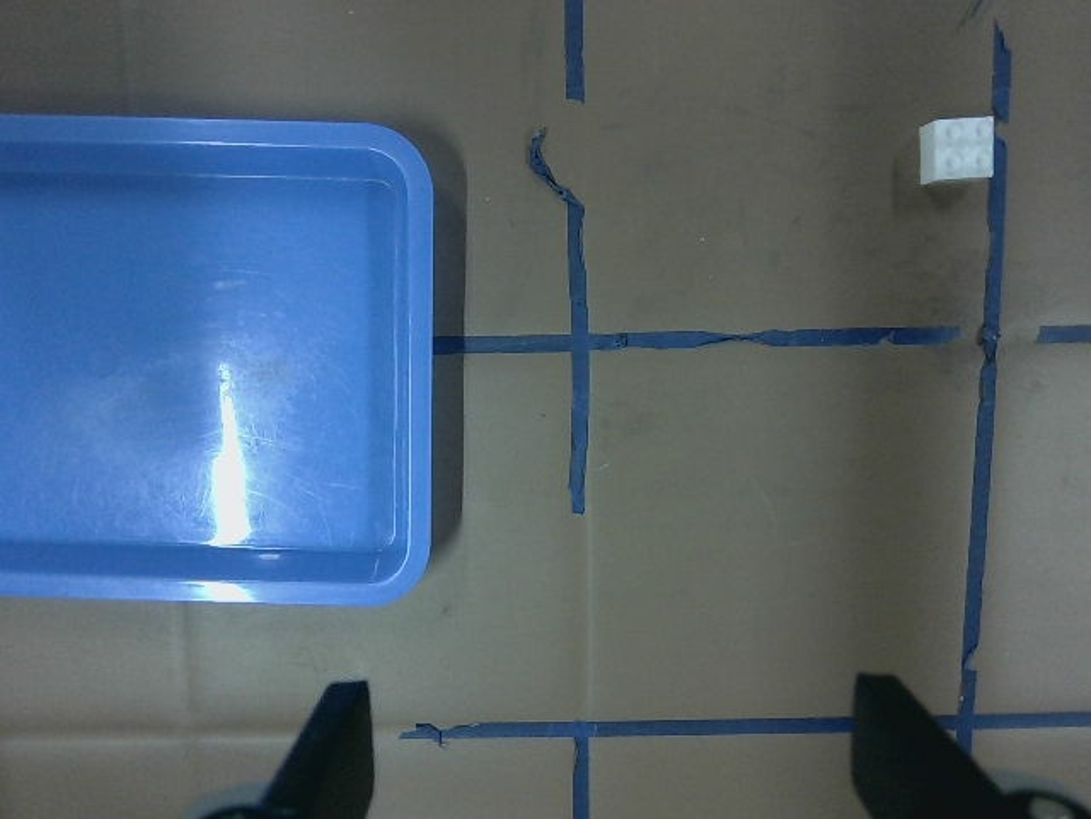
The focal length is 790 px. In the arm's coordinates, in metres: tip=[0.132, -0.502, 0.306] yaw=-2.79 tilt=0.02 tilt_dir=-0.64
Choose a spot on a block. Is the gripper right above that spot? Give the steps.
Block: at (957, 145)
Spot straight below the gripper: (577, 468)
Offset right in the image ≈ 0.206 m
Offset up in the image ≈ 0.178 m
Image right, in the arm's axes = (cos(yaw), sin(yaw)) = (cos(-2.79), sin(-2.79)) = (-0.939, -0.344)
Image up, in the arm's axes = (-sin(yaw), cos(yaw)) = (0.344, -0.939)
Move = offset right × image right + offset up × image up = 0.206 × (-0.939, -0.344) + 0.178 × (0.344, -0.939) = (-0.132, -0.238) m
Goal = tip + move = (0.132, -0.502) + (-0.132, -0.238) = (0.000, -0.740) m
Length of the move = √((-0.132)² + (-0.238)²) = 0.272 m
Lined up (within 0.02 m)? 0.272 ≥ 0.02, so no
